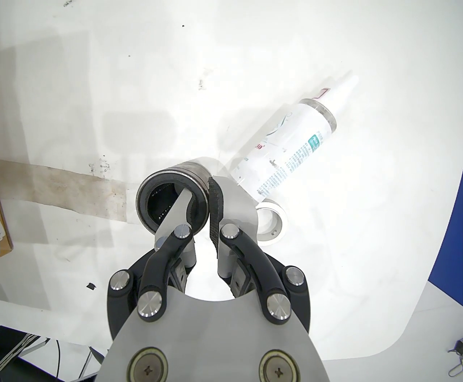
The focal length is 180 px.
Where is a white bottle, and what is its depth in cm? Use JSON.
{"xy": [304, 129], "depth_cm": 13.3}
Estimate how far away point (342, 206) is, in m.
0.18
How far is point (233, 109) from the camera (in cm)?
16.9
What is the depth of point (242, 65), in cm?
15.9
